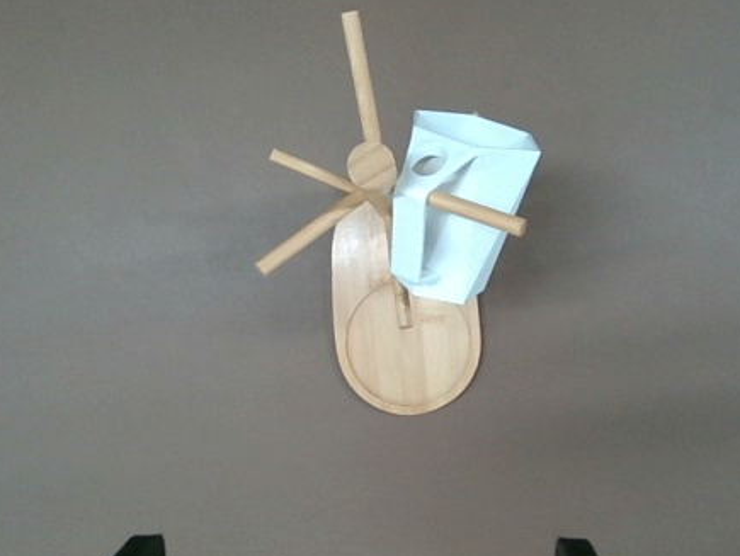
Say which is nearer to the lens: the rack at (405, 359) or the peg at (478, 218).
the peg
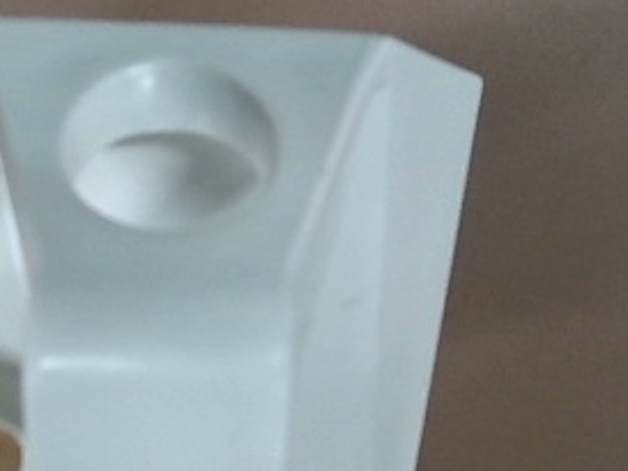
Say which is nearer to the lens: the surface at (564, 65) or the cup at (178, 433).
the cup at (178, 433)
